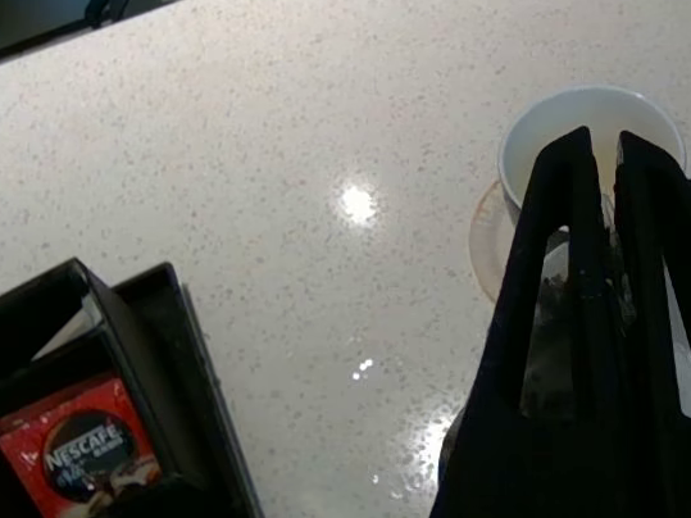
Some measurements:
Q1. The spot at pixel 91,500 — depth?
A1. 45.2 cm or so.

Q2. Where along the depth axis is the spot at pixel 589,33, counting from the camera?
A2. 54.9 cm or so.

Q3. Range to the spot at pixel 168,407?
A3. Roughly 45.0 cm from the viewpoint.

Q4. Is it more than 20 cm from the camera to the spot at pixel 185,466?
A4. yes

